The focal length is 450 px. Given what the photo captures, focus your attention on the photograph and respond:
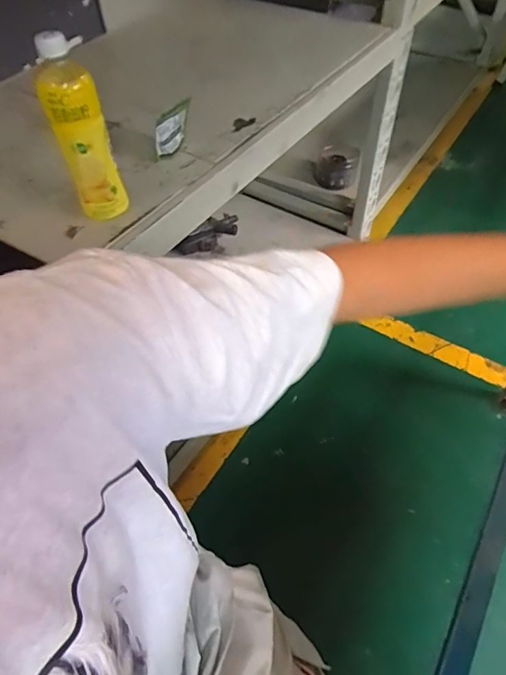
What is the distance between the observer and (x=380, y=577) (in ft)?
3.35

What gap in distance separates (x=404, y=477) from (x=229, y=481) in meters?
0.44

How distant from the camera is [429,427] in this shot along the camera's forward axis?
3.884ft

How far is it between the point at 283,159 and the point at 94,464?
58.68 inches

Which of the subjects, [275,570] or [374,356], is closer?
[275,570]

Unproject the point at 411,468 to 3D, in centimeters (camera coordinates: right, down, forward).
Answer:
(39.5, 32.7, 111.8)

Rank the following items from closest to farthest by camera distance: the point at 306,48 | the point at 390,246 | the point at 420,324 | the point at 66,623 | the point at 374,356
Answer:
1. the point at 66,623
2. the point at 390,246
3. the point at 306,48
4. the point at 374,356
5. the point at 420,324

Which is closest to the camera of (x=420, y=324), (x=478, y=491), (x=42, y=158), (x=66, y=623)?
(x=66, y=623)

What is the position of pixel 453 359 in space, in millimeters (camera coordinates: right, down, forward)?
(595, 64, 1327)

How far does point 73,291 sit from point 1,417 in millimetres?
61

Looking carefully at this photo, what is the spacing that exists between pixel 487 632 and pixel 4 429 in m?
1.16

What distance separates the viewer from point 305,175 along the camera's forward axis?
5.275 ft

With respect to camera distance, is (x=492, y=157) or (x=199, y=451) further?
(x=492, y=157)

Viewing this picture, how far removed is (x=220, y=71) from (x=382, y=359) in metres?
0.84

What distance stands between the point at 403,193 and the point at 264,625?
1.61 metres

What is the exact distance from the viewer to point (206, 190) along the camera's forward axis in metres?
0.68

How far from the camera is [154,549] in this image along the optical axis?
28.0 cm

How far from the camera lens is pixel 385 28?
97.2cm

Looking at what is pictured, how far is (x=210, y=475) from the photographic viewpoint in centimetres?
114.6

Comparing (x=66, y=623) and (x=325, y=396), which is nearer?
(x=66, y=623)

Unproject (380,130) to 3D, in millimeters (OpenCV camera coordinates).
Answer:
(340, -552, 1194)

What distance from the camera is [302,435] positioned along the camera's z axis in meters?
1.18

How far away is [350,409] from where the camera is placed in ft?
3.88
